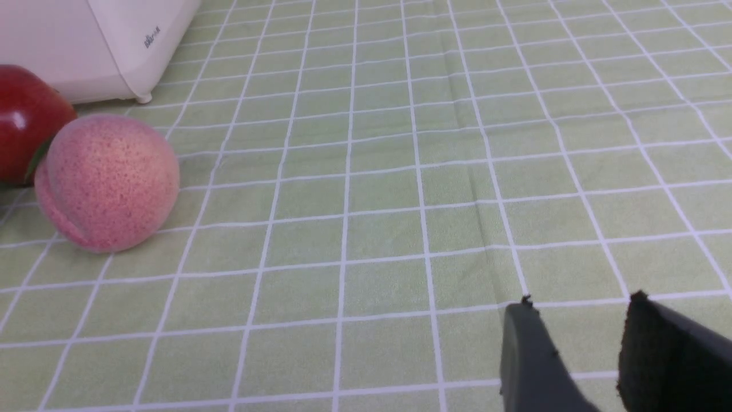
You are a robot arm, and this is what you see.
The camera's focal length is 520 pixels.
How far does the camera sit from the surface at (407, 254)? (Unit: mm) About 290 mm.
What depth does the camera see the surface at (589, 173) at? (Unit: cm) About 32.1 cm.
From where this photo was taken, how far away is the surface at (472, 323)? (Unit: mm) About 253 mm.
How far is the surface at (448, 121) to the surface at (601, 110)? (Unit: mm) About 107 mm.
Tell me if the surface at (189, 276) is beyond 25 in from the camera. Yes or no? No.
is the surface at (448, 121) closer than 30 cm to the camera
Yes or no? No.
